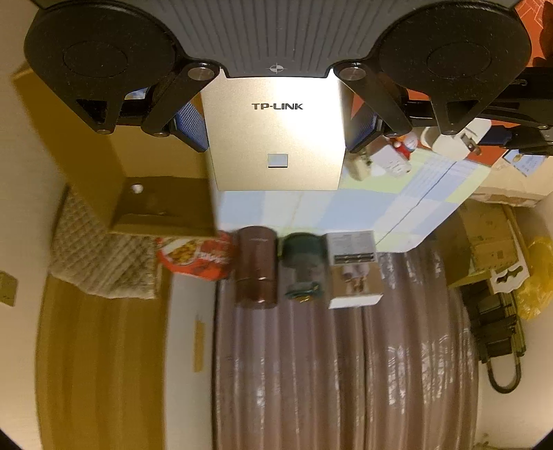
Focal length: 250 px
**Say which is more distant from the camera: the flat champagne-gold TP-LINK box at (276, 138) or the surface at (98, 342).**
Of the flat champagne-gold TP-LINK box at (276, 138) and the surface at (98, 342), the one sitting further away is the surface at (98, 342).

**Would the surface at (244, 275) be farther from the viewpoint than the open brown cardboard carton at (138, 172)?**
yes

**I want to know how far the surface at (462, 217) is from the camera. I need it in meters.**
From where the picture was taken, the surface at (462, 217) is about 1.034 m away.

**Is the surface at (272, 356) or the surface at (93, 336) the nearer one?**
Of the surface at (272, 356) and the surface at (93, 336), the lower depth value goes to the surface at (93, 336).

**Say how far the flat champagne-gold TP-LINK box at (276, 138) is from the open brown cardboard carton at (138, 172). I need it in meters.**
The distance of the flat champagne-gold TP-LINK box at (276, 138) from the open brown cardboard carton at (138, 172) is about 0.428 m.

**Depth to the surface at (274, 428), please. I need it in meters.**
The surface at (274, 428) has a depth from the camera of 1.065 m.

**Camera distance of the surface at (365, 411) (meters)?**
From the lens, the surface at (365, 411) is about 1.118 m away.

